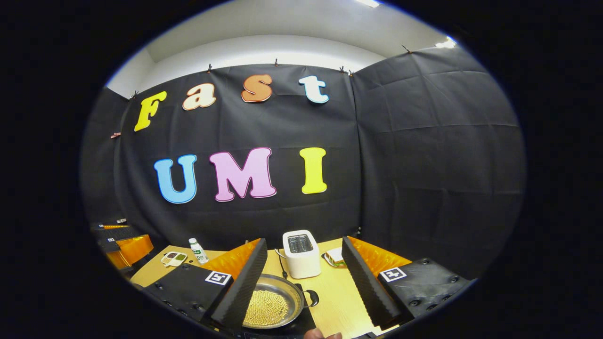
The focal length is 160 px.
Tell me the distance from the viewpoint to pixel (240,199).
82.4 cm or so.
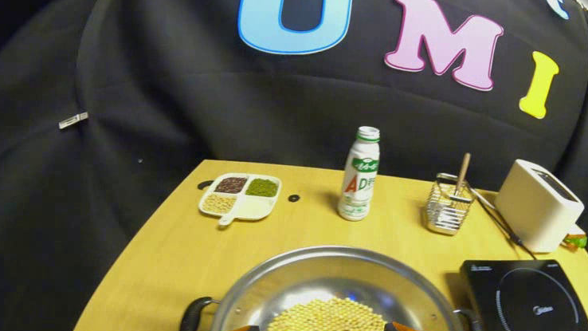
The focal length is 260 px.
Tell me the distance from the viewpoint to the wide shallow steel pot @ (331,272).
31.7 cm or so.
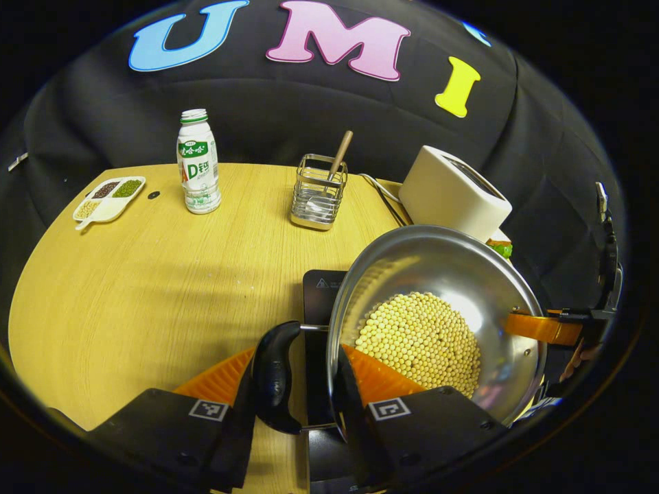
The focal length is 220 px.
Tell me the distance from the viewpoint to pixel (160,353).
16.0 cm or so.
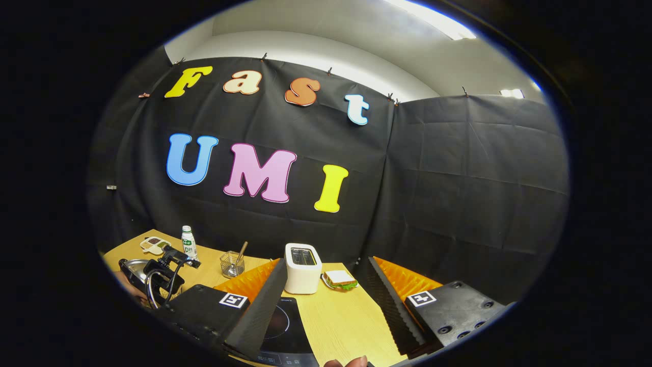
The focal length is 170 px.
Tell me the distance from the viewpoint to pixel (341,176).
102.3 cm or so.
